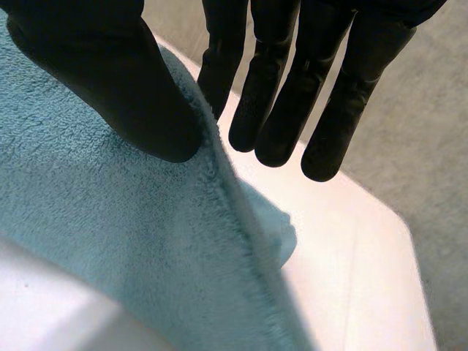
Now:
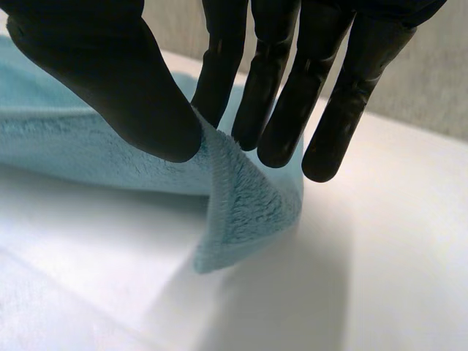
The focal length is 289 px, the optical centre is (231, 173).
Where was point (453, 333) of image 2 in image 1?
[308, 313]
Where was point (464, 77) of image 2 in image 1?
[392, 153]
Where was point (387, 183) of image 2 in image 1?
[308, 214]
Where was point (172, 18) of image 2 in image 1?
[186, 22]
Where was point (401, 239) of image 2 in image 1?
[302, 253]
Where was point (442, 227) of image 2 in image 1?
[332, 253]
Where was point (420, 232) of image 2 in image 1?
[316, 252]
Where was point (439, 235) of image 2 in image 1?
[328, 257]
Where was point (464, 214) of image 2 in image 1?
[351, 249]
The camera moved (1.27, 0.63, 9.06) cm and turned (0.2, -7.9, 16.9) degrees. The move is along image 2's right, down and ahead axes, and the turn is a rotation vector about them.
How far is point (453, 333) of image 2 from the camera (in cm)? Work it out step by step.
Match in image 1: (308, 313)
Lens distortion: small
Without the rotation = (308, 313) rotated by (-0.2, 7.9, -16.9) degrees = (393, 286)
Parallax in x = 393 - 453 = -60 px
Pixels from centre = 393 - 231 = 162 px
Depth = (focal length · move right - pixels from centre · move ahead) / parallax = (289 · 1.27 - 162 · 9.06) / (-60) = (367.03 - 1467.72) / (-60) = -1100.69 / (-60) = 18.3 cm
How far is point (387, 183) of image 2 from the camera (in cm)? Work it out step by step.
Match in image 1: (308, 214)
Lens distortion: small
Without the rotation = (308, 214) rotated by (-0.2, 7.9, -16.9) degrees = (361, 186)
Parallax in x = 361 - 387 = -26 px
Pixels from centre = 361 - 231 = 130 px
Depth = (focal length · move right - pixels from centre · move ahead) / parallax = (289 · 1.27 - 130 · 9.06) / (-26) = (367.03 - 1177.8) / (-26) = -810.77 / (-26) = 31.2 cm
